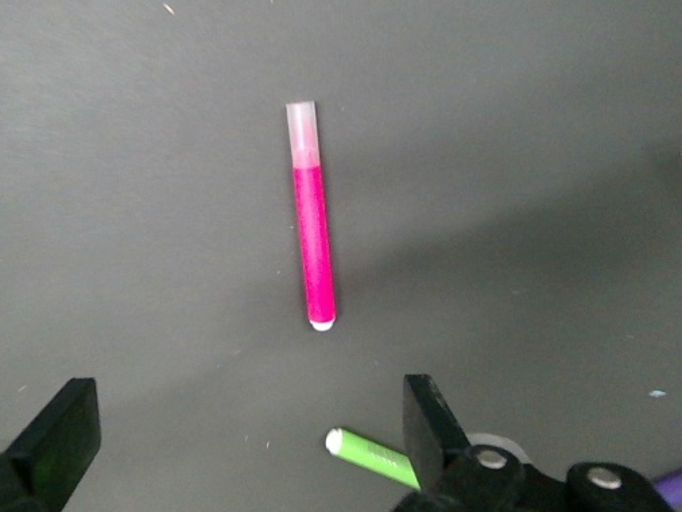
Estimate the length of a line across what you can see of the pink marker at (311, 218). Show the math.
True size ≈ 13.2 cm
Edges: (300, 102), (323, 330)
Size in pixels = √((323 - 300)² + (330 - 102)²) = 229 px
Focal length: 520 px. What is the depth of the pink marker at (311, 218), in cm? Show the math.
Distance from the camera = focal length · true size / size in pixels = 520 · 13.2 / 229 = 30.0 cm
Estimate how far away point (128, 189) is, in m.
0.299
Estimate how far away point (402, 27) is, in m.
0.284
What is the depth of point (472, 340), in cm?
32.3
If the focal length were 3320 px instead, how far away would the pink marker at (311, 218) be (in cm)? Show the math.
Distance from the camera = focal length · true size / size in pixels = 3320 · 13.2 / 229 = 191.4 cm
